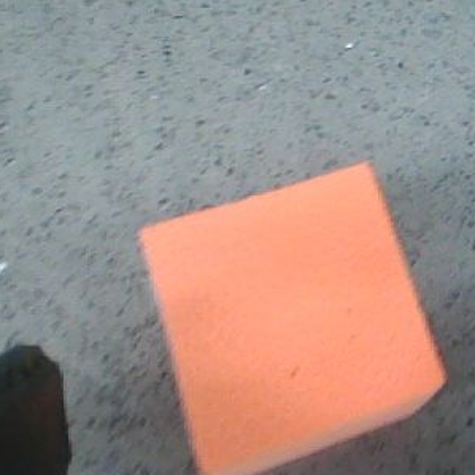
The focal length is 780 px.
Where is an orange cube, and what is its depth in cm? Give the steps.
Location: (302, 347)
Edges: (174, 360), (410, 281)
Apparent size = √((410 - 174)² + (360 - 281)²) = 249 px
Actual size ≈ 5.8 cm
Distance from the camera = focal length · actual size / apparent size = 780 · 5.8 / 249 = 18.2 cm
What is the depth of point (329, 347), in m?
0.179
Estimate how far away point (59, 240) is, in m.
0.249
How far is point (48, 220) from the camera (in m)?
0.251
